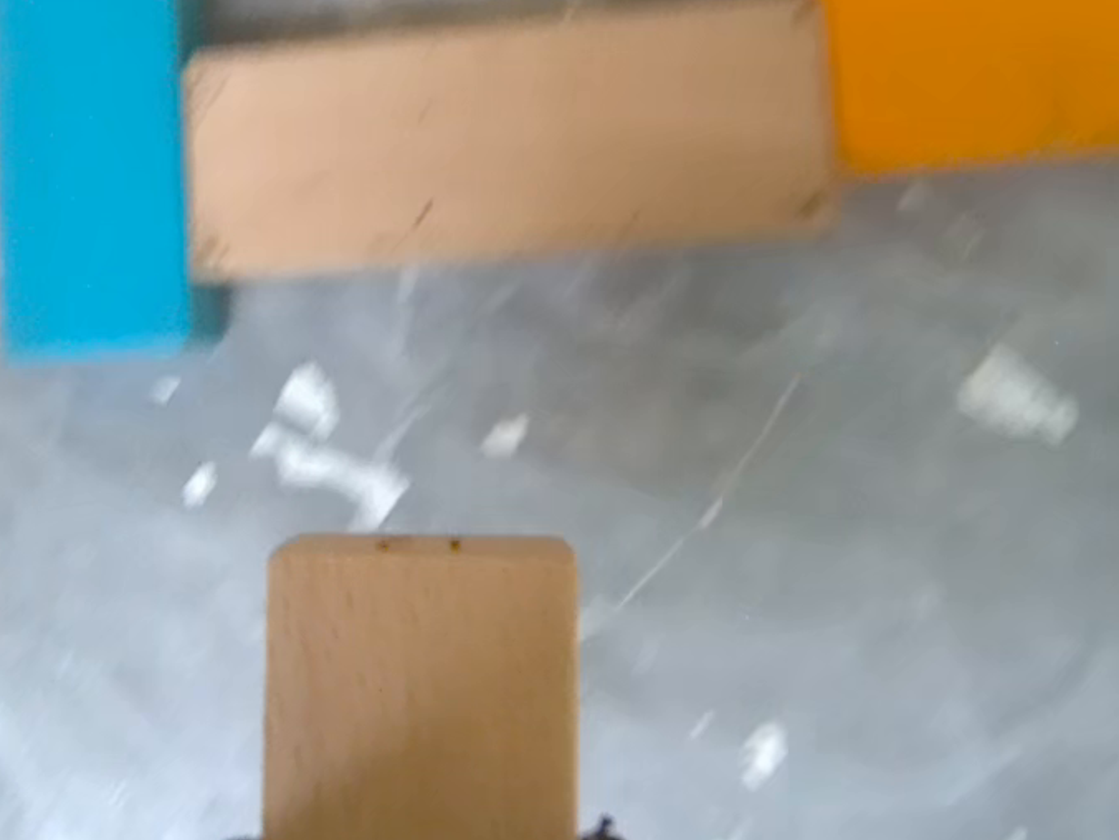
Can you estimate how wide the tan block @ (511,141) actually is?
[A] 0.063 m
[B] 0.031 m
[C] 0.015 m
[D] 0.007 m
[B] 0.031 m
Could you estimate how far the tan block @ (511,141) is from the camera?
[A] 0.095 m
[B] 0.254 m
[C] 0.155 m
[C] 0.155 m
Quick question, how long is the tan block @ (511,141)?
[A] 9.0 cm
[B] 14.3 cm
[A] 9.0 cm
